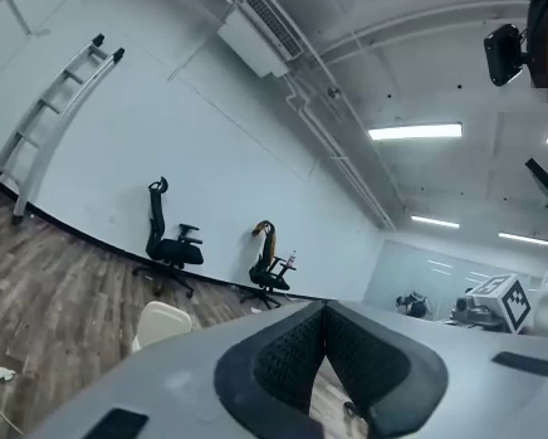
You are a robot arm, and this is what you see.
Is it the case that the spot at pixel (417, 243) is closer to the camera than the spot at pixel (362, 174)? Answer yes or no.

No

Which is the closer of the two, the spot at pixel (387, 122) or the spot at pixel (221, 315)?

The spot at pixel (221, 315)

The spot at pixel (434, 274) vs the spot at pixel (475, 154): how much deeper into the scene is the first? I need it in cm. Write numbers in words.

One hundred seventy-nine centimetres

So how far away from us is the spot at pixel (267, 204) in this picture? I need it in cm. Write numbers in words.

Three hundred three centimetres

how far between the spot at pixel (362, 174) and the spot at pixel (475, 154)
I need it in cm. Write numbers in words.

Two hundred thirty-six centimetres

